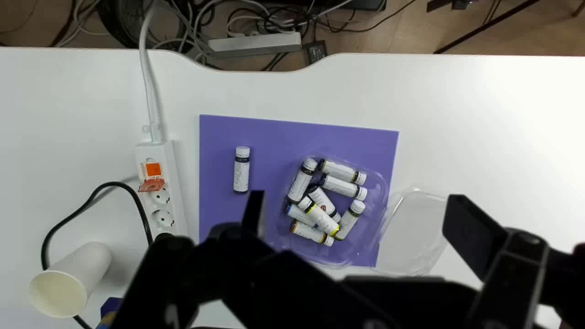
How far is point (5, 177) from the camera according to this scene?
1.867ft

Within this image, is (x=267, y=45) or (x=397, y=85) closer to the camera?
(x=397, y=85)

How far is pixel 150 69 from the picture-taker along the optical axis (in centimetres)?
52.0

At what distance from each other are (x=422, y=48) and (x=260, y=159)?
1.086 meters

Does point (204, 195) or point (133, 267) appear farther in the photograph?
point (133, 267)

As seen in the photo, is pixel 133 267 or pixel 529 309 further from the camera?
pixel 133 267

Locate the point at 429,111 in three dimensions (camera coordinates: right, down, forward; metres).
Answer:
(0.219, -0.089, 0.541)

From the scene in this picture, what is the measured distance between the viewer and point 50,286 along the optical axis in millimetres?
525

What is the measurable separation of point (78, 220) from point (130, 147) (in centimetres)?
17.5

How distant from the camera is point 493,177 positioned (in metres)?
0.579

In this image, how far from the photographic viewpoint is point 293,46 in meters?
1.233

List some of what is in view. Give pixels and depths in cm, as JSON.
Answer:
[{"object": "open plastic box", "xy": [369, 224], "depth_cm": 60.1}]

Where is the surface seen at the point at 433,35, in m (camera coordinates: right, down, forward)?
(0.557, -0.525, 1.343)

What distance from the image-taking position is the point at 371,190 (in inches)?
22.87

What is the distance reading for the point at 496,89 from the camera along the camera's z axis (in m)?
0.533

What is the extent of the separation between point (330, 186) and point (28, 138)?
50.0 centimetres

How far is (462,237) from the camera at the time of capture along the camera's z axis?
14.4 cm

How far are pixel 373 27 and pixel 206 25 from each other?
25.78 inches
